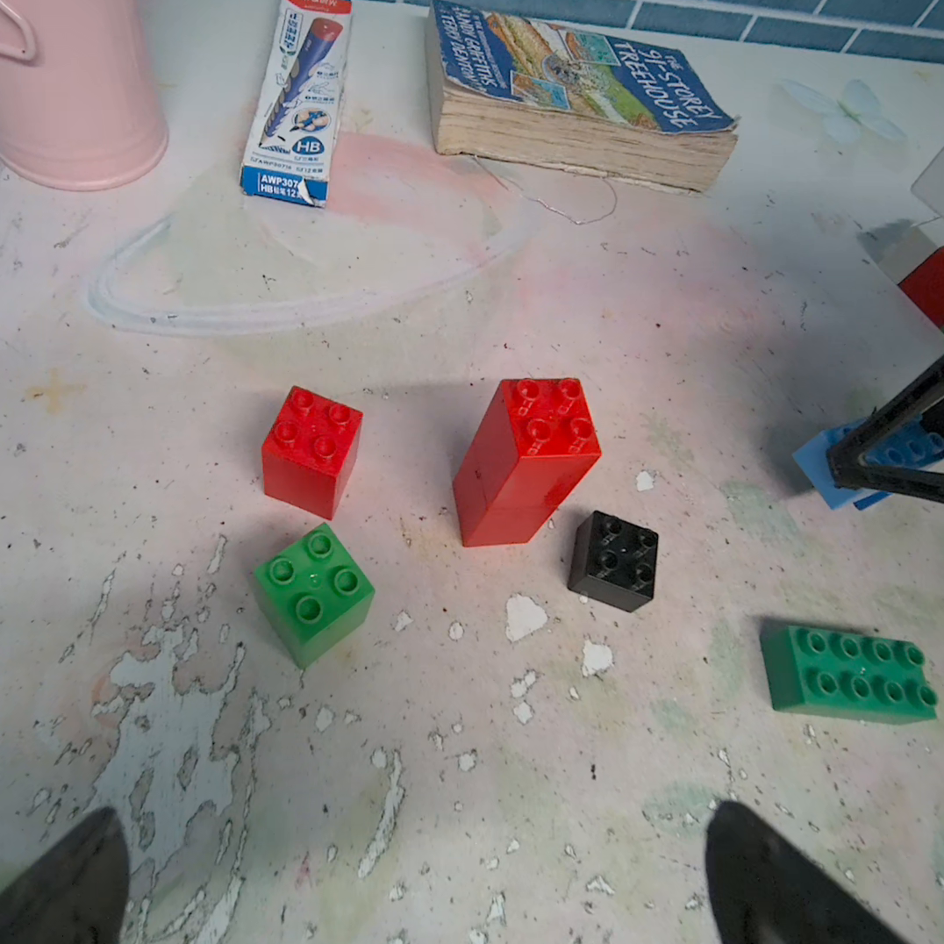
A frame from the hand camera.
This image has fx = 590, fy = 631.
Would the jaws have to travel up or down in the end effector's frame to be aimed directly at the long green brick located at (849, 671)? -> Down
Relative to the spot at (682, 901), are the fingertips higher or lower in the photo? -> Higher
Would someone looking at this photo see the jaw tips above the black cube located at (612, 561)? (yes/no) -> No
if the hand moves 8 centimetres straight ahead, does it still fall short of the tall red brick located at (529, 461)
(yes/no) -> Yes
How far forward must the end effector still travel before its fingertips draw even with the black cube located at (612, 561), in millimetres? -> 152 millimetres
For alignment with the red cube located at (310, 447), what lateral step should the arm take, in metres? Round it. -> Left: 0.04 metres
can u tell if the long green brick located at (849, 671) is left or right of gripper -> Right
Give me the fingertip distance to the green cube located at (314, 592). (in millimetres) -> 122 millimetres
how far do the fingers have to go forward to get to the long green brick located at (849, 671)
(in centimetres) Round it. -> 13 centimetres
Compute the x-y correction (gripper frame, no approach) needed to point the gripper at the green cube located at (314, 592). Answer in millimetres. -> Left: 36 millimetres / down: 42 millimetres
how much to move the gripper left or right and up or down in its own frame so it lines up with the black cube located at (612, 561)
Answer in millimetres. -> Right: 86 millimetres / down: 59 millimetres
